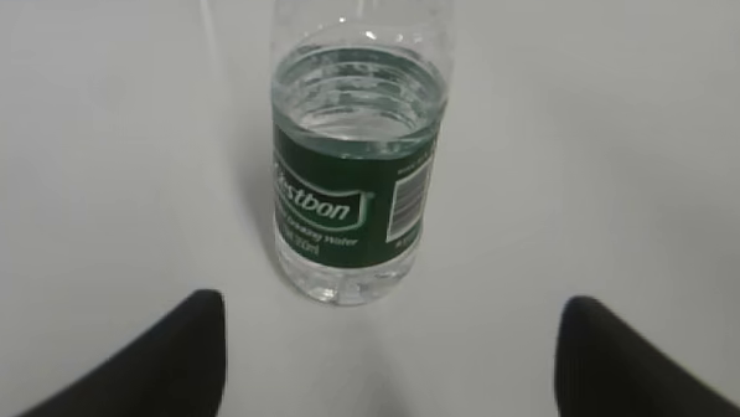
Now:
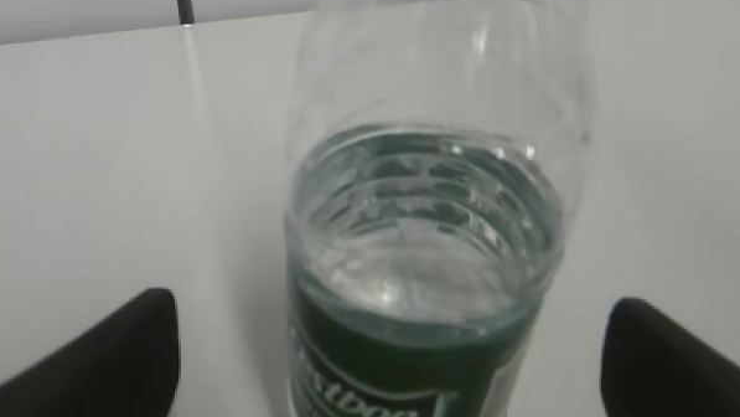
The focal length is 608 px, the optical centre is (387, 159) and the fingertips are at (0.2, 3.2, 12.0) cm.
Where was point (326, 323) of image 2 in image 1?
[295, 147]
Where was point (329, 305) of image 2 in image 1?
[297, 136]
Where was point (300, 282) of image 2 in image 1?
[280, 125]
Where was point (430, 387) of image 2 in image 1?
[357, 188]
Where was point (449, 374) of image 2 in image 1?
[368, 179]
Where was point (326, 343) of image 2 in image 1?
[295, 162]
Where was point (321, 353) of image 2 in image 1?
[292, 170]
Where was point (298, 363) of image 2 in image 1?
[278, 186]
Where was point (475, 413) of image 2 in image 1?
[387, 213]
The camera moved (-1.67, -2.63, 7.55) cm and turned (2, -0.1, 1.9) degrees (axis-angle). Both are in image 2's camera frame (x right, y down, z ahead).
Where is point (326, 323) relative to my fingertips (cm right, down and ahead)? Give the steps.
Match in image 1: (295, 147)
Lens distortion: small
Without the rotation = (295, 147) rotated by (-2, 0.1, -1.9) degrees = (296, 171)
Disparity in y = 171 - 323 = -152 px
Pixels from centre = 171 - 159 = 12 px
Depth = (focal length * move down - pixels from centre * move ahead) / disparity = (608 * (-2.63) - 12 * 7.55) / (-152) = (-1599.04 - 90.6) / (-152) = -1689.64 / (-152) = 11.1 cm
Right of the camera = (x - centre x) * depth / focal length = (326 - 387) * 11.1 / 608 = -1.1 cm
Down from the camera = (y - centre y) * depth / focal length = (323 - 159) * 11.1 / 608 = 3.0 cm
Offset = (right, down, depth) - fingertips = (-1.1, 3.0, 11.1) - (0.2, 3.2, 12.0) = (-1.3, -0.2, -0.9) cm
If I closed now, would that point be between the fingertips? yes
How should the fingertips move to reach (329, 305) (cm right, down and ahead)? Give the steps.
Match in image 1: (297, 136)
Lens distortion: small
Without the rotation = (297, 136) rotated by (-2, 0.1, -1.9) degrees = (298, 160)
Disparity in y = 160 - 305 = -145 px
Pixels from centre = 160 - 159 = 1 px
Depth = (focal length * move down - pixels from centre * move ahead) / disparity = (608 * (-2.63) - 1 * 7.55) / (-145) = (-1599.04 - 7.55) / (-145) = -1606.59 / (-145) = 11.1 cm
Right of the camera = (x - centre x) * depth / focal length = (329 - 387) * 11.1 / 608 = -1.1 cm
Down from the camera = (y - centre y) * depth / focal length = (305 - 159) * 11.1 / 608 = 2.7 cm
Offset = (right, down, depth) - fingertips = (-1.1, 2.7, 11.1) - (0.2, 3.2, 12.0) = (-1.3, -0.5, -0.9) cm
If I closed now, would that point be between the fingertips? yes
